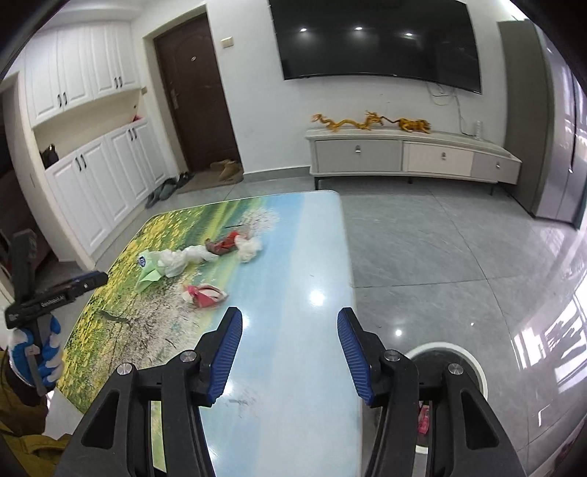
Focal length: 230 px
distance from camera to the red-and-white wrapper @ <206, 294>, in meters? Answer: approx. 0.310m
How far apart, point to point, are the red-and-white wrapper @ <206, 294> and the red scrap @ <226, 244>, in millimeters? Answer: approx. 125mm
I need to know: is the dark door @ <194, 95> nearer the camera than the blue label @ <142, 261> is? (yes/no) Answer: no
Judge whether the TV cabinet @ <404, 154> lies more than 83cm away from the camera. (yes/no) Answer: yes
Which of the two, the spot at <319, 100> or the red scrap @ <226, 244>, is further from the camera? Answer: the spot at <319, 100>
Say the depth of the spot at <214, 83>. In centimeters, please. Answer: approx. 176.7cm
